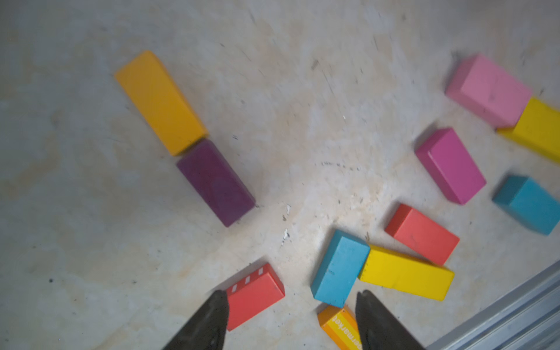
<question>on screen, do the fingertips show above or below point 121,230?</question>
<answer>In the image, the fingertips are below point 121,230.</answer>
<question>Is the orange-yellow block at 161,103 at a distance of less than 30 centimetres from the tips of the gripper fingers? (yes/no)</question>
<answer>yes</answer>
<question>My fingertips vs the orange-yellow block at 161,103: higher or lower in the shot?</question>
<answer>The fingertips are lower in the shot.</answer>
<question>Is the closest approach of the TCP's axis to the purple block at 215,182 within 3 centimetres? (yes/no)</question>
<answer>no</answer>
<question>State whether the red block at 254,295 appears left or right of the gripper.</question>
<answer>Pretty sure it's left.</answer>
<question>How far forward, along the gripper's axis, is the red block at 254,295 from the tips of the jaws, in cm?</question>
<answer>4 centimetres forward.</answer>
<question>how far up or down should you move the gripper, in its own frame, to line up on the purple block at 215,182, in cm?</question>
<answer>Move the gripper 2 centimetres up.</answer>
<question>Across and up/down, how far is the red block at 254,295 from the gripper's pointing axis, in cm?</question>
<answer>The gripper should go 3 centimetres left and 7 centimetres down.</answer>
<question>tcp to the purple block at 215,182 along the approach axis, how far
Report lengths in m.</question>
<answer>0.07 metres in the pointing direction.</answer>
